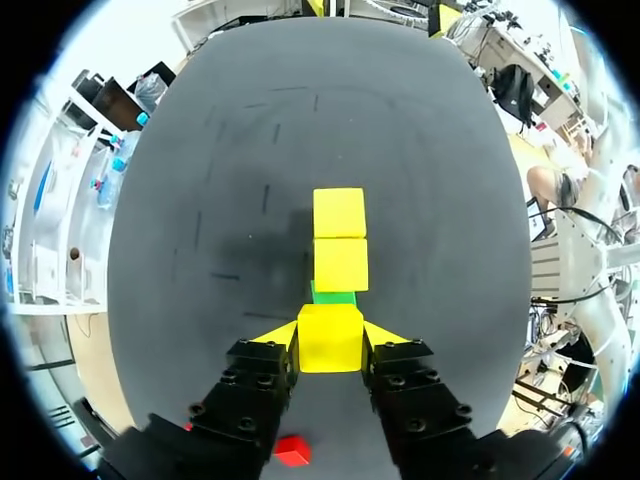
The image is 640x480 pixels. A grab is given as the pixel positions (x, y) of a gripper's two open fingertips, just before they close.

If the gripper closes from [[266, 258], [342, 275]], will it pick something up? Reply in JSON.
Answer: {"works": false, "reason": "finger_hits_object"}

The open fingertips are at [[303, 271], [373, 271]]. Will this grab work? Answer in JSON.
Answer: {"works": true}

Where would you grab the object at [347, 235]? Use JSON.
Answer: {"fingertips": [[301, 245], [374, 244]]}

